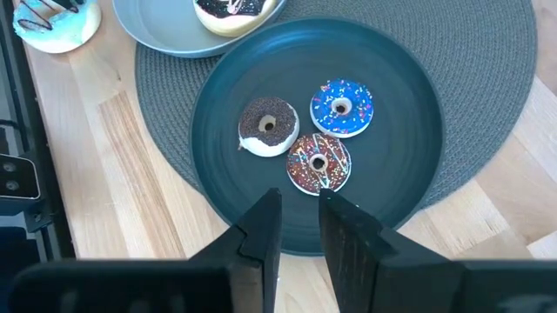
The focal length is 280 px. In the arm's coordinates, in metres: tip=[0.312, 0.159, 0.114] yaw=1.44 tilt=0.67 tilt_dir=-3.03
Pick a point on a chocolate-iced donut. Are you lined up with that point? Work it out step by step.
Chocolate-iced donut: at (319, 162)
Spot straight below the gripper: (321, 223)
Offset right in the image ≈ 0.001 m
Offset up in the image ≈ 0.044 m
Image right, in the arm's axes = (cos(yaw), sin(yaw)) = (cos(1.44), sin(1.44)) = (0.130, 0.991)
Image up, in the arm's axes = (-sin(yaw), cos(yaw)) = (-0.991, 0.130)
Move = offset right × image right + offset up × image up = 0.001 × (0.130, 0.991) + 0.044 × (-0.991, 0.130) = (-0.043, 0.007) m
Goal = tip + move = (0.312, 0.159) + (-0.043, 0.007) = (0.269, 0.166) m
Length of the move = √((-0.043)² + 0.007²) = 0.044 m
Lined up (within 0.02 m)? 0.044 ≥ 0.02, so no
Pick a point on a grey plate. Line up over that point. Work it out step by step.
Grey plate: at (161, 22)
Spot straight below the gripper: (321, 223)
Offset right in the image ≈ -0.155 m
Offset up in the image ≈ 0.204 m
Image right, in the arm's axes = (cos(yaw), sin(yaw)) = (cos(1.44), sin(1.44)) = (0.130, 0.991)
Image up, in the arm's axes = (-sin(yaw), cos(yaw)) = (-0.991, 0.130)
Move = offset right × image right + offset up × image up = -0.155 × (0.130, 0.991) + 0.204 × (-0.991, 0.130) = (-0.222, -0.127) m
Goal = tip + move = (0.312, 0.159) + (-0.222, -0.127) = (0.090, 0.032) m
Length of the move = √((-0.222)² + (-0.127)²) = 0.256 m
Lined up already (within 0.02 m)? 0.256 ≥ 0.02, so no
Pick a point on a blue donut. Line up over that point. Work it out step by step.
Blue donut: at (341, 109)
Spot straight below the gripper: (321, 223)
Offset right in the image ≈ 0.021 m
Offset up in the image ≈ 0.087 m
Image right, in the arm's axes = (cos(yaw), sin(yaw)) = (cos(1.44), sin(1.44)) = (0.130, 0.991)
Image up, in the arm's axes = (-sin(yaw), cos(yaw)) = (-0.991, 0.130)
Move = offset right × image right + offset up × image up = 0.021 × (0.130, 0.991) + 0.087 × (-0.991, 0.130) = (-0.083, 0.032) m
Goal = tip + move = (0.312, 0.159) + (-0.083, 0.032) = (0.229, 0.191) m
Length of the move = √((-0.083)² + 0.032²) = 0.089 m
Lined up already (within 0.02 m)? 0.089 ≥ 0.02, so no
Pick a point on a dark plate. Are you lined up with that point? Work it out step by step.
Dark plate: at (306, 51)
Spot straight below the gripper: (321, 223)
Offset right in the image ≈ -0.006 m
Offset up in the image ≈ 0.145 m
Image right, in the arm's axes = (cos(yaw), sin(yaw)) = (cos(1.44), sin(1.44)) = (0.130, 0.991)
Image up, in the arm's axes = (-sin(yaw), cos(yaw)) = (-0.991, 0.130)
Move = offset right × image right + offset up × image up = -0.006 × (0.130, 0.991) + 0.145 × (-0.991, 0.130) = (-0.144, 0.013) m
Goal = tip + move = (0.312, 0.159) + (-0.144, 0.013) = (0.168, 0.172) m
Length of the move = √((-0.144)² + 0.013²) = 0.145 m
Lined up (within 0.02 m)? 0.145 ≥ 0.02, so no
